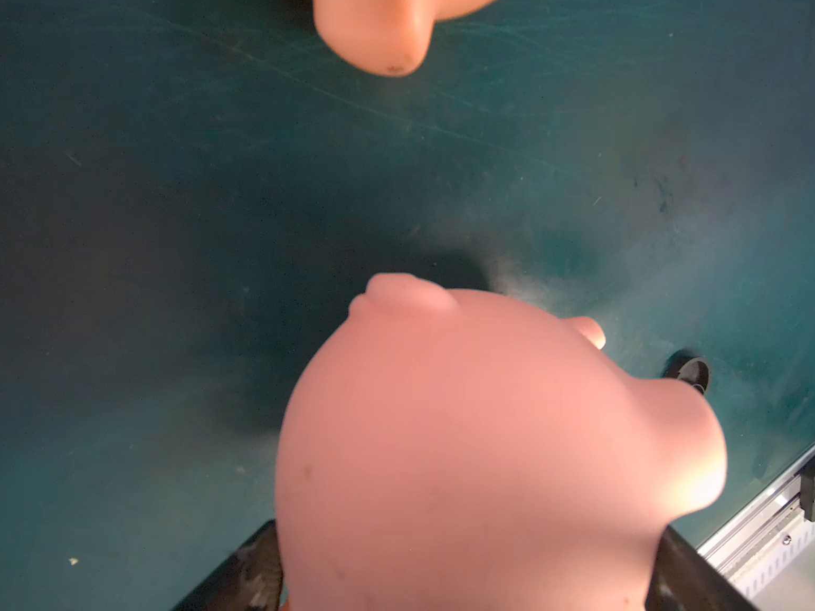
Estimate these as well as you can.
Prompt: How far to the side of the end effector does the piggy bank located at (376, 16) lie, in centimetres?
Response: The side offset from the fingertips to the piggy bank located at (376, 16) works out to 1.7 centimetres left.

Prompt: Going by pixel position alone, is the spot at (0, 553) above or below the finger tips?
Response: The spot at (0, 553) appears below the finger tips in the photo.

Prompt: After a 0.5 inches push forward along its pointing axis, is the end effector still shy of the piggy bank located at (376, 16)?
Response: yes

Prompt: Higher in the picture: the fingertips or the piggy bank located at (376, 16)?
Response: In the picture, the piggy bank located at (376, 16) appears higher than the fingertips.

